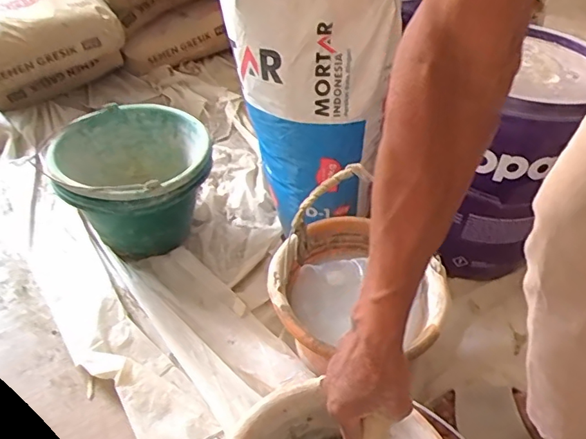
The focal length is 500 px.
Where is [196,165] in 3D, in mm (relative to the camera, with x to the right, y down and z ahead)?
(-160, -89, 833)

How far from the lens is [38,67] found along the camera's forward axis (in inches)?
44.48

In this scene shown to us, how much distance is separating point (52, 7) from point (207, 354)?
0.938m

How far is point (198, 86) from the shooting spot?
55.09 inches

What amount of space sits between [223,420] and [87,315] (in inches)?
11.57

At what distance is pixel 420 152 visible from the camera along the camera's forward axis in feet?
1.095

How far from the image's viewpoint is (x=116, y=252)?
919 millimetres

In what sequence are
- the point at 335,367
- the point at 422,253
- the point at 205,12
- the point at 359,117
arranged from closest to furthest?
the point at 422,253
the point at 335,367
the point at 359,117
the point at 205,12

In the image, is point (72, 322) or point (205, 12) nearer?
point (72, 322)

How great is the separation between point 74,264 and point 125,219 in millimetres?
183

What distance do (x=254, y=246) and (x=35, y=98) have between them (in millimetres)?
750

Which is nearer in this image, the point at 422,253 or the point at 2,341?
the point at 422,253

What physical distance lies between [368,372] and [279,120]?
465 mm

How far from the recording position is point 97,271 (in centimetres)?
88.6

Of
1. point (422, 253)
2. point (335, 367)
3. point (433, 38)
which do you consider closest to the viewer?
point (433, 38)

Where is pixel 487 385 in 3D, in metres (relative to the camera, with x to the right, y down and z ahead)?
(0.284, 0.242, 0.732)

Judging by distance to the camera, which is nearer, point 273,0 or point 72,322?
point 273,0

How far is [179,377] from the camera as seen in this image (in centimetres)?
74.5

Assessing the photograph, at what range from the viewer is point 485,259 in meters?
0.868

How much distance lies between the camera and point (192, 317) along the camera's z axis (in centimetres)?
82.0

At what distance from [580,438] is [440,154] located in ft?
1.435

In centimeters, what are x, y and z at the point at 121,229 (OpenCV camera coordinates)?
(-28.4, 1.7, 83.2)

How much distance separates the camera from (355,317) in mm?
434
